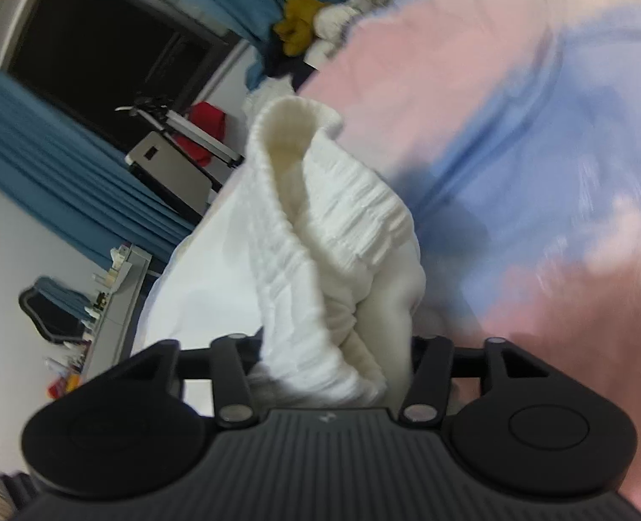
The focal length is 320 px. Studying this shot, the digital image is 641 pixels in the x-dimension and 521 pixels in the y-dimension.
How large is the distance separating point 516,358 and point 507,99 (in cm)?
21.6

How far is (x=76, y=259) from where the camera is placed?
1.81 meters

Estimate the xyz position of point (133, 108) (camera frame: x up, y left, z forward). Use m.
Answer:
(0.673, 0.855, 1.117)

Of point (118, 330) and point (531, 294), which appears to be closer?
point (531, 294)

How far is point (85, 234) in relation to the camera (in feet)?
5.84

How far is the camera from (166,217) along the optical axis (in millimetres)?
1792

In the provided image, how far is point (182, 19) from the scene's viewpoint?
1227 mm

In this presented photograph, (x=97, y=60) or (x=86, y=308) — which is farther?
(x=86, y=308)

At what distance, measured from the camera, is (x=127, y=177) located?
1582 millimetres

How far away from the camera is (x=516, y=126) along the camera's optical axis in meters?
0.18

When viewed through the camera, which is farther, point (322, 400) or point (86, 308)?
point (86, 308)

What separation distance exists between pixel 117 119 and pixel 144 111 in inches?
24.20

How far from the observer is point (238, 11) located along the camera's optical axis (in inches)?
41.70

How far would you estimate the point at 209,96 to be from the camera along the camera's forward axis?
4.729ft

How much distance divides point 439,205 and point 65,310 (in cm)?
221.6

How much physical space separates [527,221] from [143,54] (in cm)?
200.4

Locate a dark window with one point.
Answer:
(95, 52)

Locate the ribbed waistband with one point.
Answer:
(324, 222)

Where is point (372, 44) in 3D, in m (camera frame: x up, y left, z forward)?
(0.320, -0.075, 0.383)
